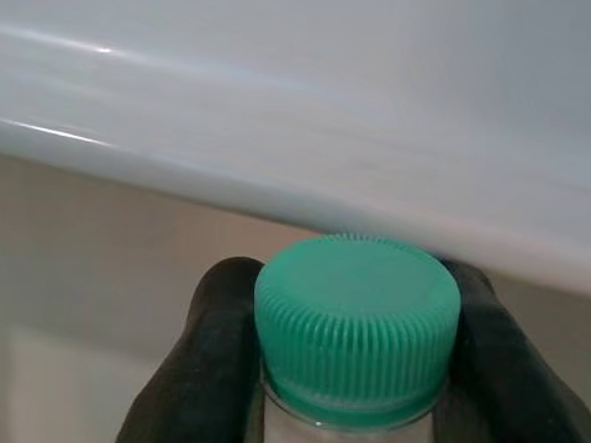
Checking: how far is the green cap from my camera right now in m?
=> 0.066 m
Determine the physical width of the green cap. I need it in m.
=> 0.028 m
